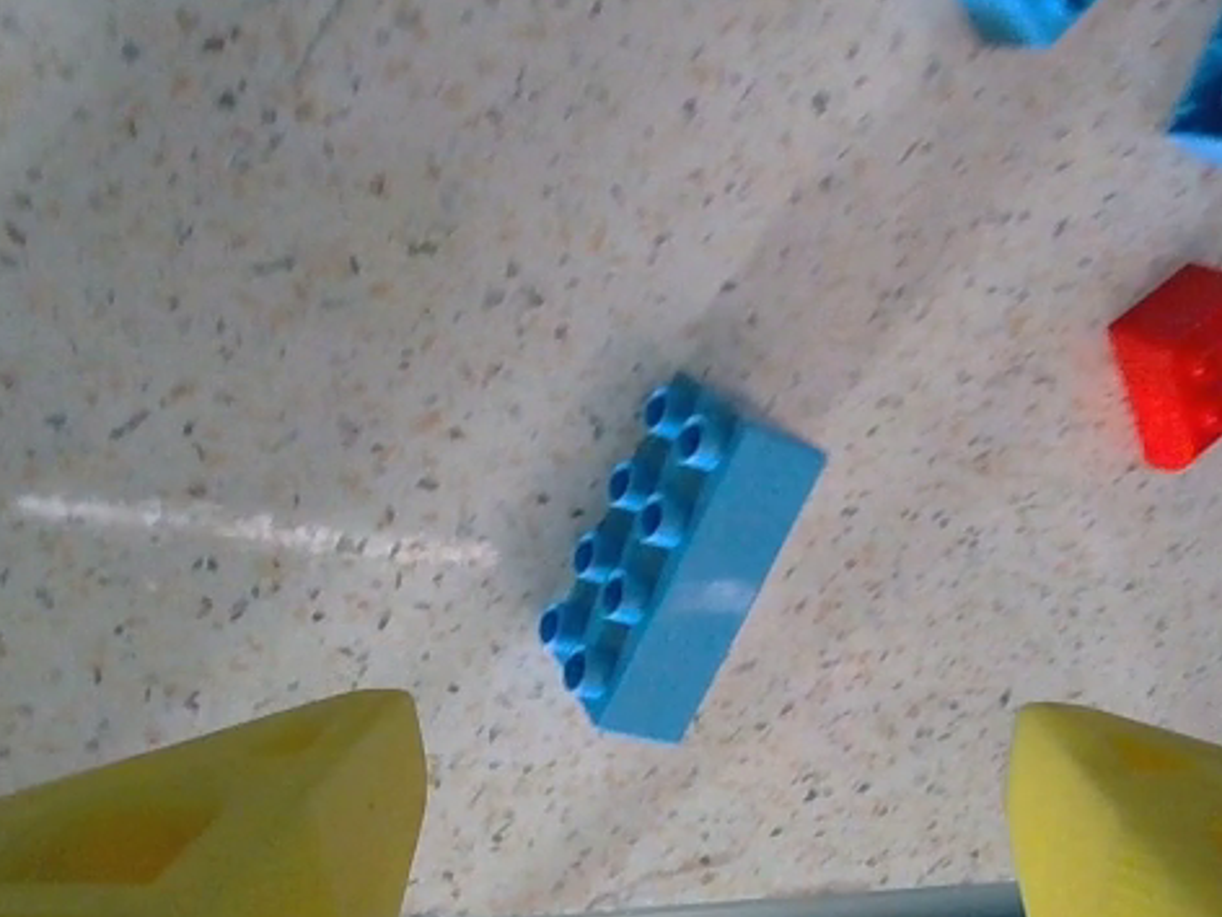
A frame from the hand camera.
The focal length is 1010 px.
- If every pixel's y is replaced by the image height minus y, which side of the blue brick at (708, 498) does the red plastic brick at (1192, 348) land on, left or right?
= right
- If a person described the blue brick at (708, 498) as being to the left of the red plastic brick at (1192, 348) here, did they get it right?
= yes
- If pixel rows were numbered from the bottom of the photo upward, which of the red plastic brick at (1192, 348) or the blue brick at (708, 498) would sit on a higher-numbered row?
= the red plastic brick
